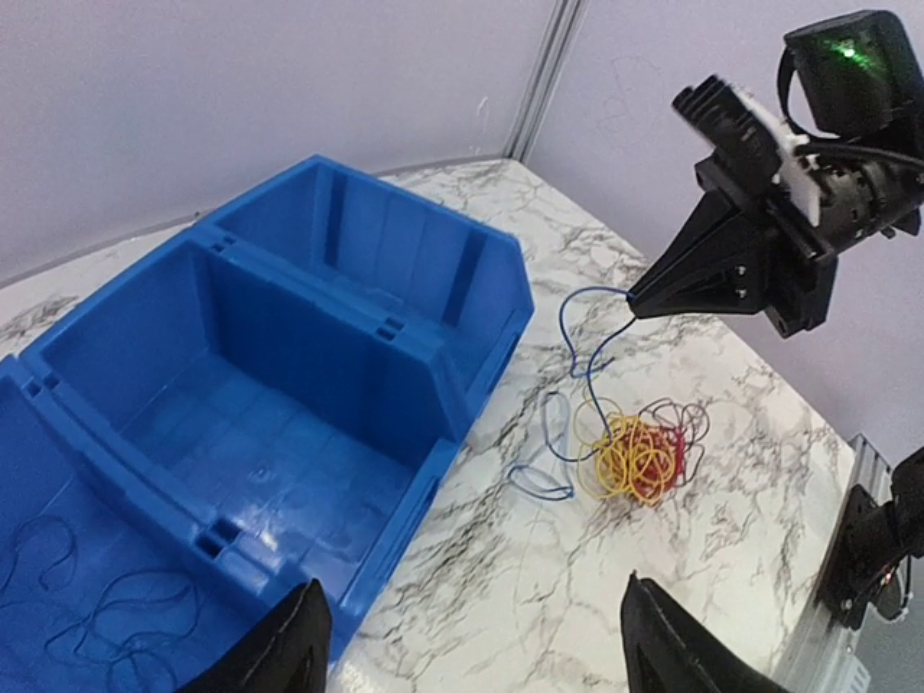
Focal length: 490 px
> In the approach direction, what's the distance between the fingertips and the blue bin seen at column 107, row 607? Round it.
approx. 7 cm
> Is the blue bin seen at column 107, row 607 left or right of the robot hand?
left
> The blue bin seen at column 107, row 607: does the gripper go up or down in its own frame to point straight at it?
down
